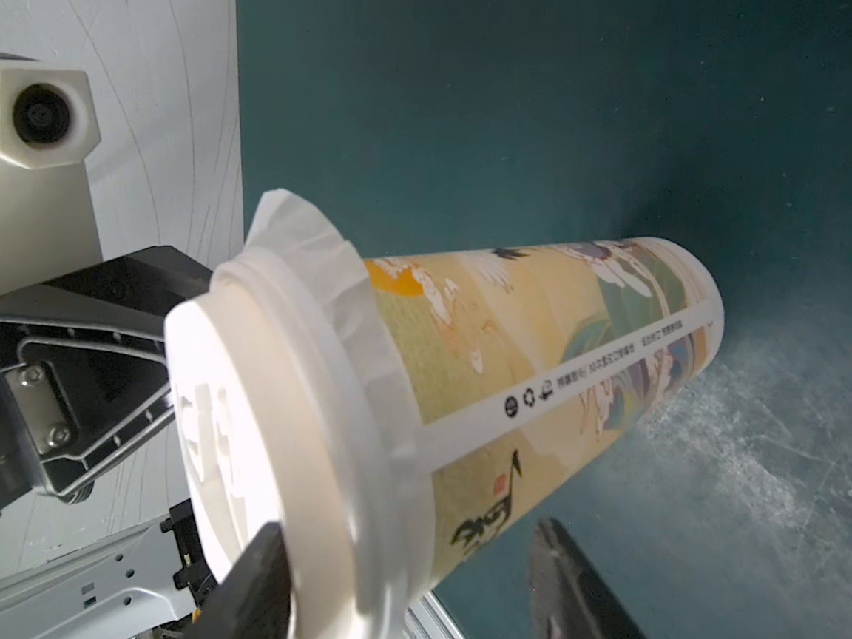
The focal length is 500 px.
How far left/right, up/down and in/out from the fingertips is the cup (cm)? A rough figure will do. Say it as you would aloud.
zero centimetres to the right / three centimetres up / one centimetre forward
